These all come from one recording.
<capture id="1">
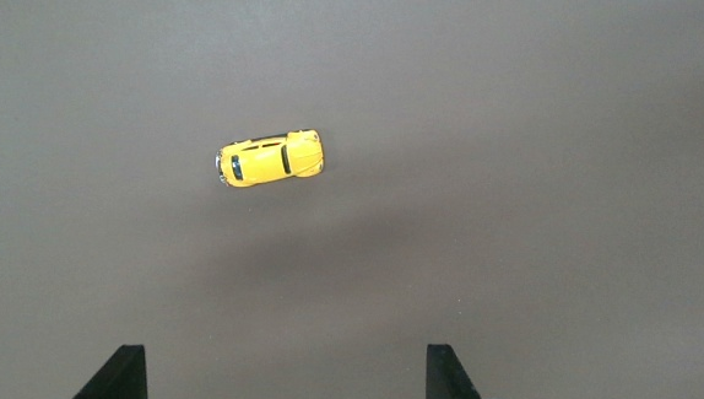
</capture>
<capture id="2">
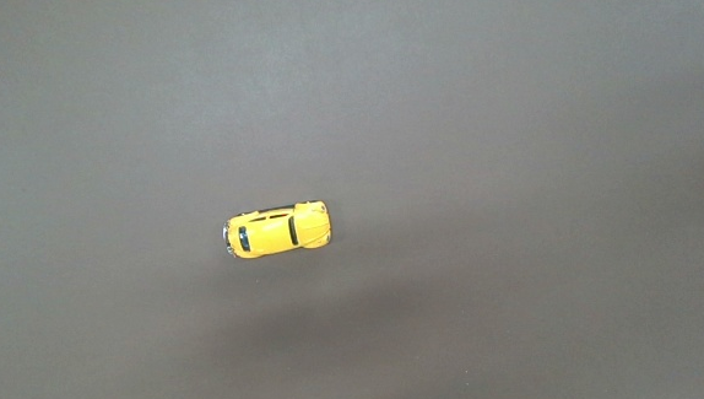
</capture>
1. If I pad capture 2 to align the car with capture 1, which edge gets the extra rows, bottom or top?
bottom
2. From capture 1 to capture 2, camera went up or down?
up
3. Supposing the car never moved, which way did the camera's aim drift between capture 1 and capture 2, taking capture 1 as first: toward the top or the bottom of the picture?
the top
